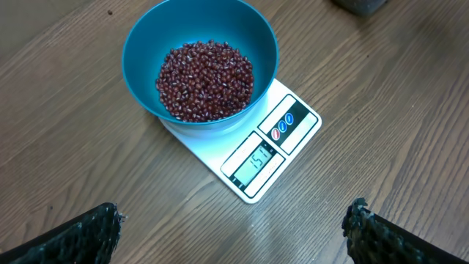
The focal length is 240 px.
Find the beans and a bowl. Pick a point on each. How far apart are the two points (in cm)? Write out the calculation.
Beans: at (205, 81), depth ≈ 29.6 cm
Bowl: at (139, 50), depth ≈ 27.2 cm
Offset across the image ≈ 7.9 cm
Depth offset = 29.6 − 27.2 = 2.4 cm
Straight-line distance = √(offset across the image² + depth offset²) = √(7.9² + 2.4²) = 8.3 cm
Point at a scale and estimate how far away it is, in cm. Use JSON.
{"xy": [289, 120], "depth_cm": 31.7}
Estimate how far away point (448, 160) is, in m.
0.318
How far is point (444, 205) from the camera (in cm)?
30.0
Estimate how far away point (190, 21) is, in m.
0.302
